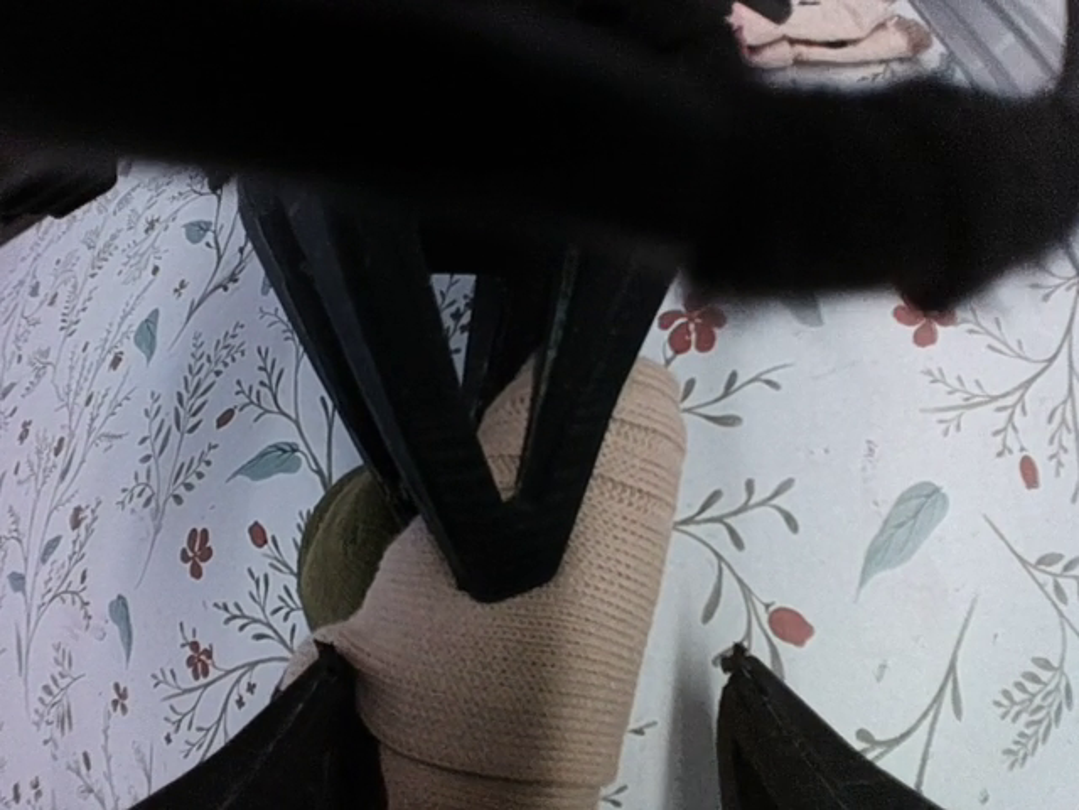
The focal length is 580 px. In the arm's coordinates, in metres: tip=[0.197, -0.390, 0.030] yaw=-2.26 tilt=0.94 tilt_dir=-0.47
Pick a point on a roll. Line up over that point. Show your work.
Roll: pixel (540, 675)
Where the gripper would land: (536, 688)
Error right in the picture ≈ 0.004 m
Error up in the picture ≈ 0.003 m
Picture right, in the arm's axes = (cos(yaw), sin(yaw)) = (cos(-2.26), sin(-2.26)) = (-0.636, -0.772)
Picture up, in the arm's axes = (-sin(yaw), cos(yaw)) = (0.772, -0.636)
Move = error right × picture right + error up × picture up = 0.004 × (-0.636, -0.772) + 0.003 × (0.772, -0.636) = (0.000, -0.005) m
New position = tip + move = (0.197, -0.390) + (0.000, -0.005) = (0.197, -0.395) m
Distance to move = √(0.000² + (-0.005)²) = 0.005 m
Lined up before the move (within 0.02 m)? 0.005 < 0.02, so yes
